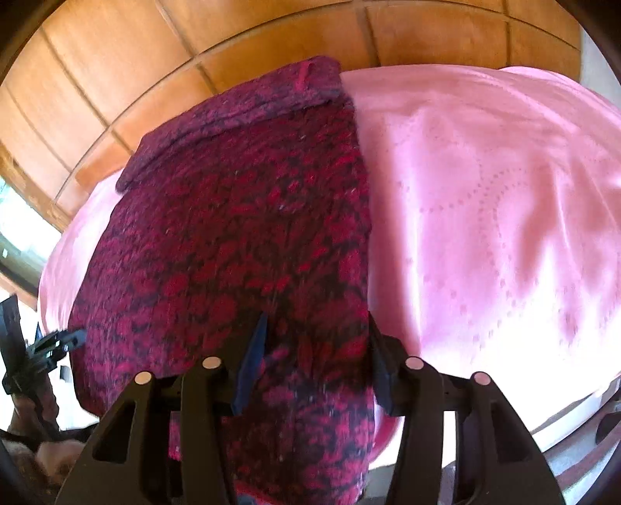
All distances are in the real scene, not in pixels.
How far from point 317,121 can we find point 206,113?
6.14 inches

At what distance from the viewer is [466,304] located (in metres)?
0.101

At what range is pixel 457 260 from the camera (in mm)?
112

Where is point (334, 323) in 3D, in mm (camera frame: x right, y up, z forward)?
(13, -27, 109)

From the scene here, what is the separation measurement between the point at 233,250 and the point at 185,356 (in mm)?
76

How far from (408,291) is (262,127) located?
8.61 inches

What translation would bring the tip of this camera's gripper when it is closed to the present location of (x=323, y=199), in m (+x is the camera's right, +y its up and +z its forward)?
(0.009, 0.078, 0.019)

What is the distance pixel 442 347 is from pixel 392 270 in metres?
0.048

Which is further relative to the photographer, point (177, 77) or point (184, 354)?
point (177, 77)

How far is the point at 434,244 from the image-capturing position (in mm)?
121

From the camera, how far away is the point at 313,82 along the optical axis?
208mm

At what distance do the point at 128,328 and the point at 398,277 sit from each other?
0.206 metres

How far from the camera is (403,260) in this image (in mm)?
121

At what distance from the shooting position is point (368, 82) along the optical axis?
29.3 cm

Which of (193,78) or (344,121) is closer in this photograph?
(344,121)

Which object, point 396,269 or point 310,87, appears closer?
point 396,269

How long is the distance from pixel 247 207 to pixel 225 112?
0.545 ft

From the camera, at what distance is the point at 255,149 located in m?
0.204

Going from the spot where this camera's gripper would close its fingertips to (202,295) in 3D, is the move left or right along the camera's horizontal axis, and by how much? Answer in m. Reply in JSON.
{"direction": "left", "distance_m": 0.068}

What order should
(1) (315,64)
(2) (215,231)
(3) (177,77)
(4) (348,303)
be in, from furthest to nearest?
1. (3) (177,77)
2. (1) (315,64)
3. (2) (215,231)
4. (4) (348,303)

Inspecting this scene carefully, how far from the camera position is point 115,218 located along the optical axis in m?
0.273

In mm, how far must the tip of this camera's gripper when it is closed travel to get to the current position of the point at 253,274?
46

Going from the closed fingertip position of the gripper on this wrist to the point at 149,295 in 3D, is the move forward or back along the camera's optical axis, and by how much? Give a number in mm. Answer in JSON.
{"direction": "forward", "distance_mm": 34}

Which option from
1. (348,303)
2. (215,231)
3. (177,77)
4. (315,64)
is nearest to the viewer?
(348,303)

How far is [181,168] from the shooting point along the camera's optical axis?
0.245m

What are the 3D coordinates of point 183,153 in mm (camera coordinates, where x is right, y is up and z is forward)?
(-167, 151, 268)

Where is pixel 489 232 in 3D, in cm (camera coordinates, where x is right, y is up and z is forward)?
(10.5, 1.9, 10.8)
